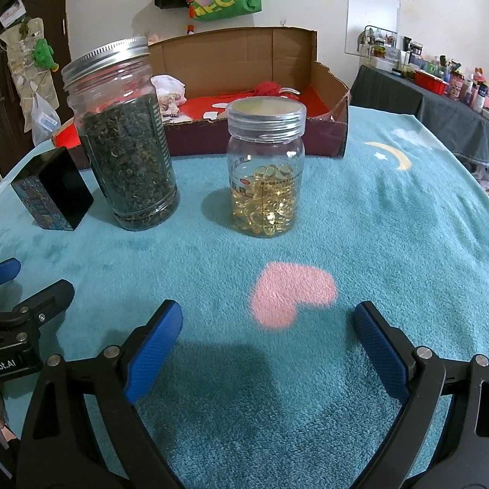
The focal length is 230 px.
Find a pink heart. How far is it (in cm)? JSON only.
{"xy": [291, 293], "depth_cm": 11.9}
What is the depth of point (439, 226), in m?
0.152
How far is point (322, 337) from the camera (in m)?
0.102
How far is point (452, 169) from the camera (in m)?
0.223
